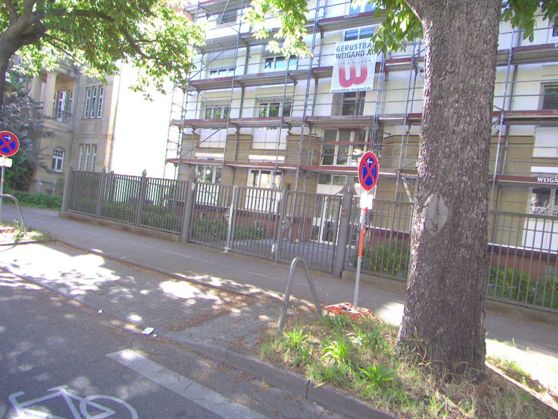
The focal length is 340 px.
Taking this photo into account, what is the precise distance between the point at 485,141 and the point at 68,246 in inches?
375

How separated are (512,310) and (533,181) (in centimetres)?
582

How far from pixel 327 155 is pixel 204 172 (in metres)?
8.06

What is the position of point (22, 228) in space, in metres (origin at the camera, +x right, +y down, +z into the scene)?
(-7.15, 0.52, 10.04)

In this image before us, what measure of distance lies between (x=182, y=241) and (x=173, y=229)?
3.93 ft

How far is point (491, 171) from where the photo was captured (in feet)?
10.4

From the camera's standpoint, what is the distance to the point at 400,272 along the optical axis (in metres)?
9.22

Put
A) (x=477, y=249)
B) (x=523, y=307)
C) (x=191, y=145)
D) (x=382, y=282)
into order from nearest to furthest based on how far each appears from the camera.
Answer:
(x=477, y=249)
(x=523, y=307)
(x=382, y=282)
(x=191, y=145)

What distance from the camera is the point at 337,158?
15723 millimetres

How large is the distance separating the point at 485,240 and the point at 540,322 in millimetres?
4544

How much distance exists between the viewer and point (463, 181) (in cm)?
308

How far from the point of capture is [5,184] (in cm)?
1916

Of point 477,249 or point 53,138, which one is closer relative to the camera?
point 477,249

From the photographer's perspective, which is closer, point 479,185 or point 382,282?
point 479,185

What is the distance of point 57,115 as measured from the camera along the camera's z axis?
93.7 feet

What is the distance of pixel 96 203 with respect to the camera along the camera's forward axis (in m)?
14.3

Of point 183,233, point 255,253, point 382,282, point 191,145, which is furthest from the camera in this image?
point 191,145

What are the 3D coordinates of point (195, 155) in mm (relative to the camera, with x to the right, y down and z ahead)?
(-4642, -2920, 19668)

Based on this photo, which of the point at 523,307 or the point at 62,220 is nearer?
the point at 523,307

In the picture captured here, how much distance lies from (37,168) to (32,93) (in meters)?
5.81

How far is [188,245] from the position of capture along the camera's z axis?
1101 cm

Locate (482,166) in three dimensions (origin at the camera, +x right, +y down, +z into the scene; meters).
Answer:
(1.88, -0.38, 3.09)

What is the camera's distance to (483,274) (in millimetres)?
3089
